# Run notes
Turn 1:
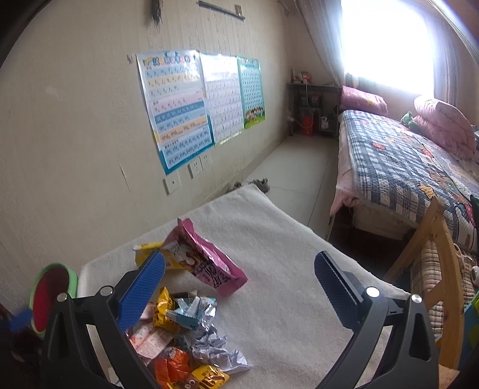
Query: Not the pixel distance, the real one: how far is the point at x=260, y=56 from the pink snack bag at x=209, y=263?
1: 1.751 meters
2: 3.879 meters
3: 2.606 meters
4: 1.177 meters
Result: 1
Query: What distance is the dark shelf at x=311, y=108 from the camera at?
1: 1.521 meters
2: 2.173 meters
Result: 2
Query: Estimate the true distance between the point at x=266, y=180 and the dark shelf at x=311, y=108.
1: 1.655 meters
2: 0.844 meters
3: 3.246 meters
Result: 1
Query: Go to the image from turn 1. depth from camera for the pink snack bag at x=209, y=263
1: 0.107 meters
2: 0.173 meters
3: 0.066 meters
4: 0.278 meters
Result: 4
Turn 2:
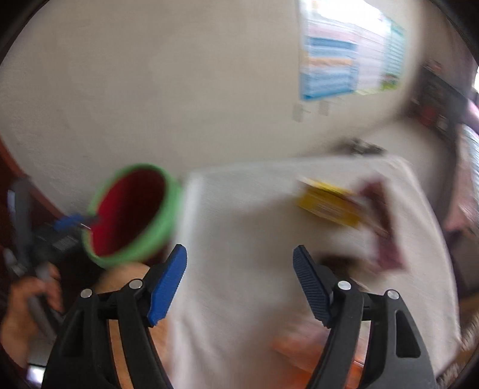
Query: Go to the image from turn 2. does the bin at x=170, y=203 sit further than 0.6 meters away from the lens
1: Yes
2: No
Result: 2
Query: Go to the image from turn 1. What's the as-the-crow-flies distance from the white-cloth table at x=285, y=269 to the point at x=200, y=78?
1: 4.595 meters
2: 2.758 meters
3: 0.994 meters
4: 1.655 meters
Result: 3
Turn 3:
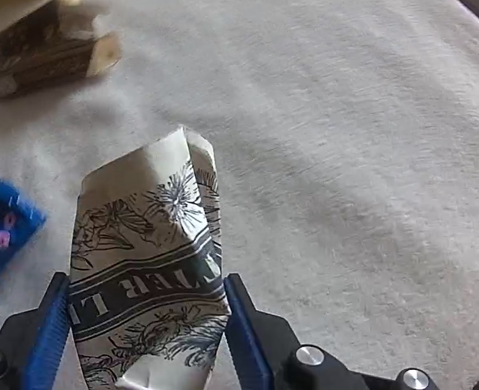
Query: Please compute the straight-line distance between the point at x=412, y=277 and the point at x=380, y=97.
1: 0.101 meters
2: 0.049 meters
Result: 1
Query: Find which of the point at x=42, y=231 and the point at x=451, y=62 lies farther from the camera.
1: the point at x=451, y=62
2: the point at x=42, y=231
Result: 1
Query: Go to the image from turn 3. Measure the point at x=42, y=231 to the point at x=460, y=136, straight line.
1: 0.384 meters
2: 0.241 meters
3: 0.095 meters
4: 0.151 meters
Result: 2
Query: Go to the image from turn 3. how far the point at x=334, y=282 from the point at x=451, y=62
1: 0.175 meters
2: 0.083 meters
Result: 1
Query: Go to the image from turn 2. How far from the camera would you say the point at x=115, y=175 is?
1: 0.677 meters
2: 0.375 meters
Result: 2
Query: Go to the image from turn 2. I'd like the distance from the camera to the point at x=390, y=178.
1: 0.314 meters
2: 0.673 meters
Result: 1
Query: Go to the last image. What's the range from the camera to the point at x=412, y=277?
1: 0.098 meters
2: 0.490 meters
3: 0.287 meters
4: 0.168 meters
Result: 4
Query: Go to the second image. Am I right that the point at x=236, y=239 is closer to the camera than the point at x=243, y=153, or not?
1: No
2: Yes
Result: 2
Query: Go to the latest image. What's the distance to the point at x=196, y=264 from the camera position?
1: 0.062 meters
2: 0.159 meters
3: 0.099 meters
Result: 3
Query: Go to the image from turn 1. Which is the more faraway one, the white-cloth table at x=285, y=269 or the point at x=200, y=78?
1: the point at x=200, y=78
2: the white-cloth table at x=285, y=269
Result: 1
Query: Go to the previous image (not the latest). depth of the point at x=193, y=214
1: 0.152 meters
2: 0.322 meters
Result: 2
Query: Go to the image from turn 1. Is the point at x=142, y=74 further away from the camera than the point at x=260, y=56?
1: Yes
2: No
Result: 2
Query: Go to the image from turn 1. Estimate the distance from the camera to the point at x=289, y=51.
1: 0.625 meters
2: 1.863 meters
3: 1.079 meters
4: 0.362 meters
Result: 2
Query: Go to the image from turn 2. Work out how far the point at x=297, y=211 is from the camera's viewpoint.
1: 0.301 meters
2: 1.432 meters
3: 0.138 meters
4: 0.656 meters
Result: 1
